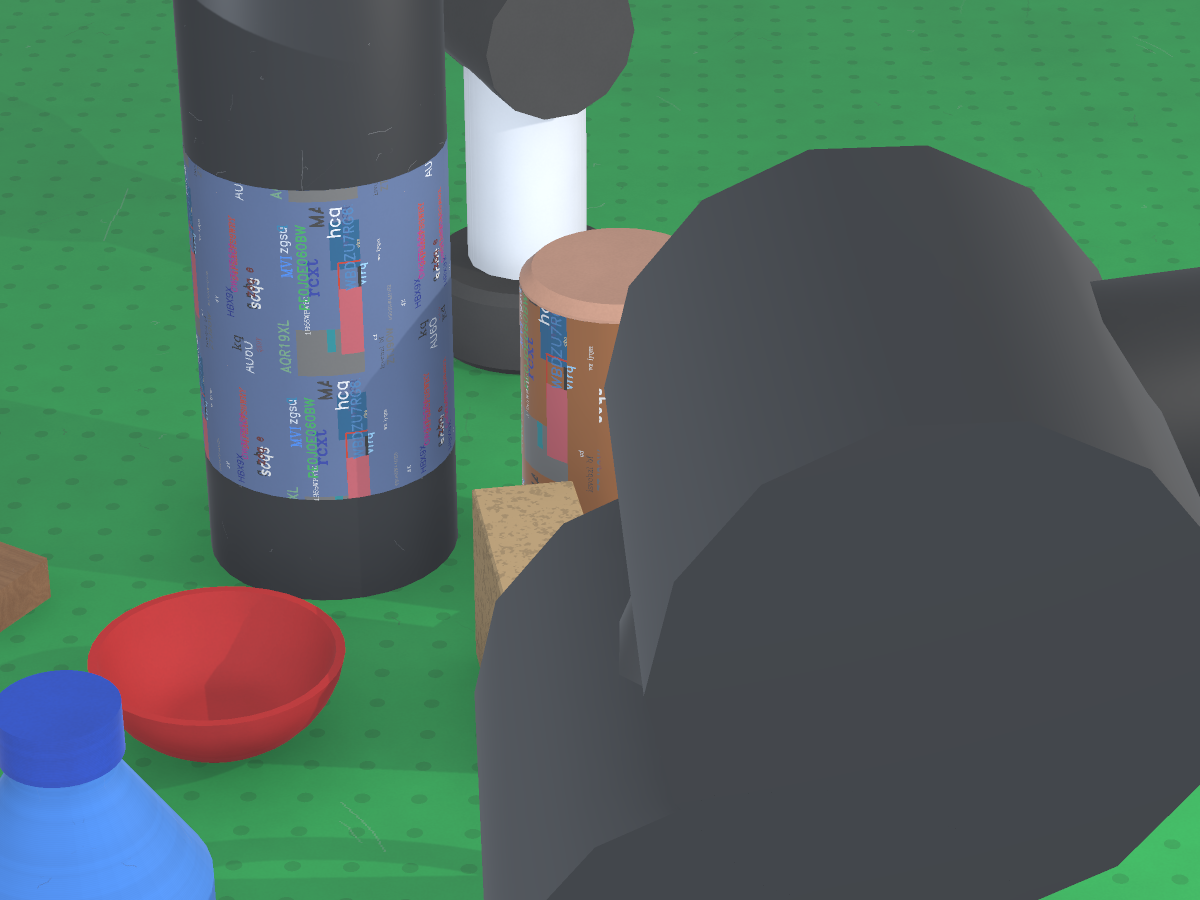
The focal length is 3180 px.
Point <560, 870> or point <403, 407>: which one is nearer the camera?
(A) point <403, 407> (B) point <560, 870>
(B) point <560, 870>
What's the spatial distance between the bowl seen at <220, 670> and point <542, 377>?
(A) 90mm (B) 144mm
(B) 144mm
depth check: point <768, 750> beyond point <144, 443>?
(A) Yes (B) No
(B) No
Figure out whether point <220, 694> or point <931, 867> is nearer the camera.
(A) point <931, 867> (B) point <220, 694>
(A) point <931, 867>
How much distance separates the camera from the bowl seen at <220, 670>?
(A) 1049mm (B) 1561mm
(A) 1049mm
Does point <542, 377> sit beyond the 2400mm mark from the camera?
(A) No (B) Yes
(A) No
Report the point-to-point distance between point <560, 870> and point <220, 694>.
(A) 203mm (B) 467mm (C) 308mm (D) 134mm
(B) 467mm
